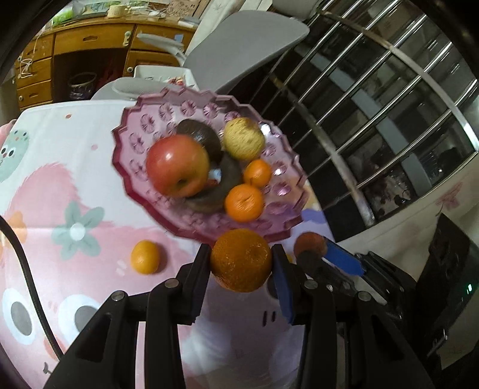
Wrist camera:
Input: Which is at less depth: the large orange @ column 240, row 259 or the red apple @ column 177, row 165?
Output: For the large orange @ column 240, row 259 versus the red apple @ column 177, row 165, closer to the camera is the large orange.
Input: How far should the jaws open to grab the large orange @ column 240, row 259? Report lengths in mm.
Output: From the image, the width of the large orange @ column 240, row 259 is estimated at 37 mm.
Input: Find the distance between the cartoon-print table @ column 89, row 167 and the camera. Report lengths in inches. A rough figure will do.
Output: Along the camera's viewing axis, the cartoon-print table @ column 89, row 167 is 7 in out.
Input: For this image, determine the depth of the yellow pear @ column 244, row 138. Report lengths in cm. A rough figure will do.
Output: The yellow pear @ column 244, row 138 lies at roughly 25 cm from the camera.
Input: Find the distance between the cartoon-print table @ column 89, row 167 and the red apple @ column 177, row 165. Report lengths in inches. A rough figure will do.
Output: The distance separating the cartoon-print table @ column 89, row 167 and the red apple @ column 177, row 165 is roughly 6 in.
